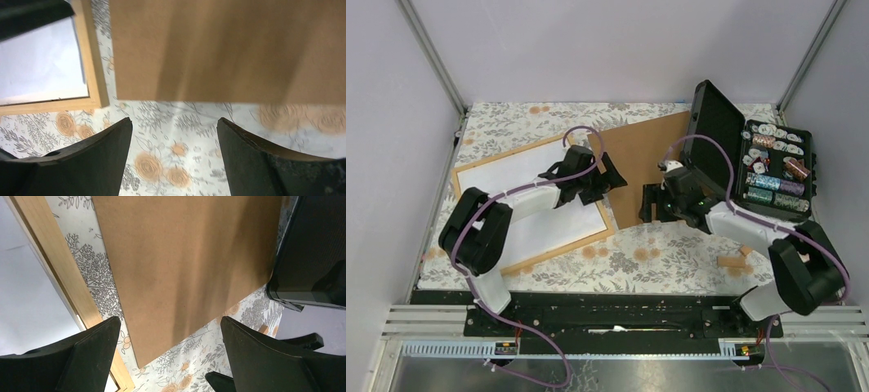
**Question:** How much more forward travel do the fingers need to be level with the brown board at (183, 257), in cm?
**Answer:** approximately 10.2 cm

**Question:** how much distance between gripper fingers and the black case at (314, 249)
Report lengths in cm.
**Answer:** approximately 29.5 cm

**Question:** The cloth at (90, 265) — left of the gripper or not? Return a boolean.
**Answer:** true

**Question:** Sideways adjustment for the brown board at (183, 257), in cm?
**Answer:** 1.5 cm to the right

